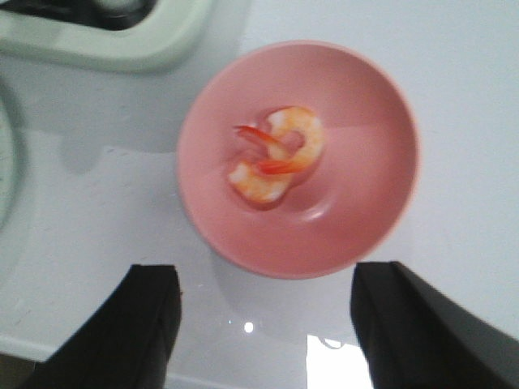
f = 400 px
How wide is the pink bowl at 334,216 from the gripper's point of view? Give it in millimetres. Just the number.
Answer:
137
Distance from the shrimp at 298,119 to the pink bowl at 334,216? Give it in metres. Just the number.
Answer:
0.069
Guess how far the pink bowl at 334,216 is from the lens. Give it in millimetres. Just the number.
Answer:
257
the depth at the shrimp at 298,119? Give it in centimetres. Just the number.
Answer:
26.8
